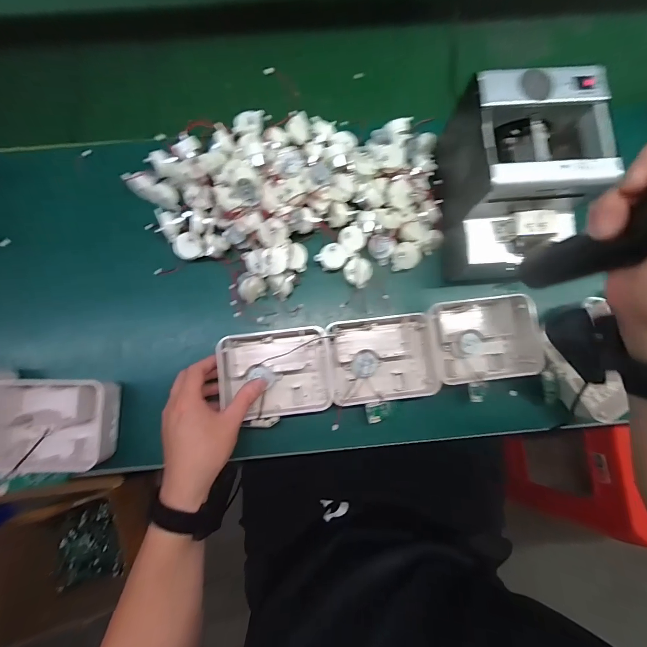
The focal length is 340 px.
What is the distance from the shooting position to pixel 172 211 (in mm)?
436

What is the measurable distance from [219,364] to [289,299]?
12.2cm

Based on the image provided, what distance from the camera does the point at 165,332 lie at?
44.5 cm

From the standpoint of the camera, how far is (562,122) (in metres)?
0.36

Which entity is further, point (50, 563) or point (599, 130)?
point (50, 563)

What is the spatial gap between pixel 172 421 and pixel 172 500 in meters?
0.07

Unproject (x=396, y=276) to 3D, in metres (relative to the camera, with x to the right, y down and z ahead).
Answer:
(0.097, -0.062, 0.450)

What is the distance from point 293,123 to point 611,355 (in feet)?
1.42

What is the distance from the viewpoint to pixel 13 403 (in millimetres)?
403

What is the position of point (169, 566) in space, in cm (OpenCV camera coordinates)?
(-14.2, 22.5, 31.5)

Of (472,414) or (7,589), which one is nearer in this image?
(472,414)

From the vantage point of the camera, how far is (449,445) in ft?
1.56

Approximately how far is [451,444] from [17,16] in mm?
990

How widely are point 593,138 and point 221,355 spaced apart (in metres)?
0.45

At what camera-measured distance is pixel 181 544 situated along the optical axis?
32.4 cm

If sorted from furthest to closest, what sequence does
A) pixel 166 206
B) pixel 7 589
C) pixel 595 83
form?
pixel 7 589, pixel 166 206, pixel 595 83

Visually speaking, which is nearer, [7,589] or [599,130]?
[599,130]

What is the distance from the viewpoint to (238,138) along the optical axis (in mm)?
453

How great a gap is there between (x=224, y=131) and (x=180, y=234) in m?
0.15

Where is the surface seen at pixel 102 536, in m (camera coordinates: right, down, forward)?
(-0.628, 0.606, 0.967)

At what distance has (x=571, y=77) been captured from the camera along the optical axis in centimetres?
32.9

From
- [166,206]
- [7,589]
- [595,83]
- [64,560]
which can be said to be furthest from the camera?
[64,560]

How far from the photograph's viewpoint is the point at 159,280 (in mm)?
487
